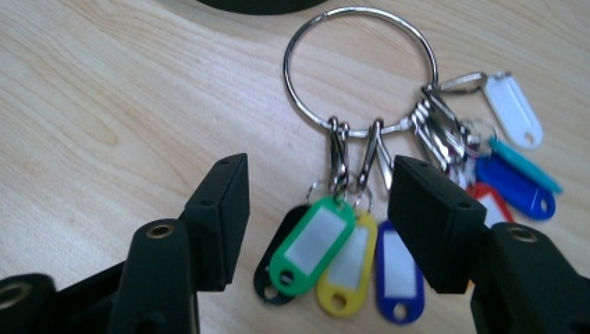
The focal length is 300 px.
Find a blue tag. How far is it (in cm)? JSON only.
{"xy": [528, 196], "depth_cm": 15.3}
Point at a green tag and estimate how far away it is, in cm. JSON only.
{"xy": [308, 249], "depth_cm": 13.1}
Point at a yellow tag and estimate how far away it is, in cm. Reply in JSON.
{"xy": [343, 283], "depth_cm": 13.3}
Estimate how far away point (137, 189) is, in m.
0.144
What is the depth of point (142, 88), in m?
0.159
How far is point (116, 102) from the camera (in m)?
0.156
